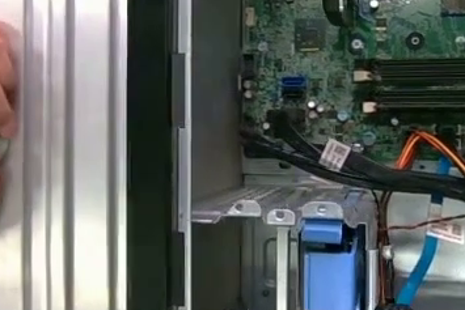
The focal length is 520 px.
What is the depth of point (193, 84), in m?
0.229
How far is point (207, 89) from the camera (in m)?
0.263
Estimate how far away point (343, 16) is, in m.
0.307
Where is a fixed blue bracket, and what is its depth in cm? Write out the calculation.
Position in the image: (329, 241)
Edges: (303, 268), (359, 268)
Apparent size = 359 − 303 = 56 px
True size ≈ 2.4 cm
Depth = focal length × true size ÷ apparent size = 520 × 2.4 ÷ 56 = 22.3 cm
